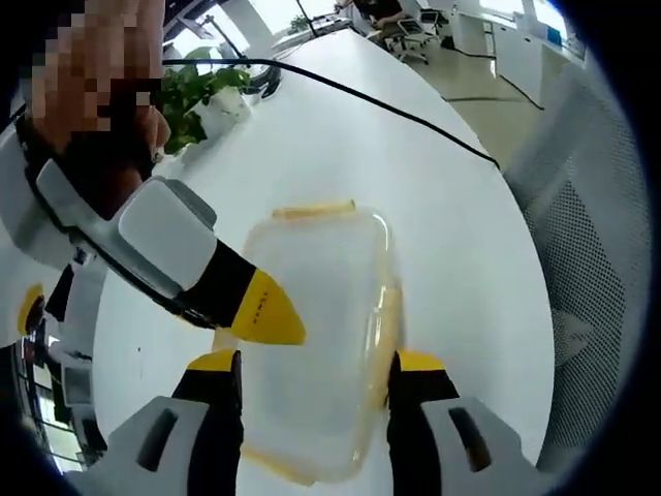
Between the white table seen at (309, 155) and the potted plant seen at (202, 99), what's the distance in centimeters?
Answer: approximately 37.7 cm
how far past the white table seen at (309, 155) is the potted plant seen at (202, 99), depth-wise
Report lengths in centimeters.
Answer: approximately 8.4 cm
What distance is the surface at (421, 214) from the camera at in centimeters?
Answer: approximately 19.3 cm
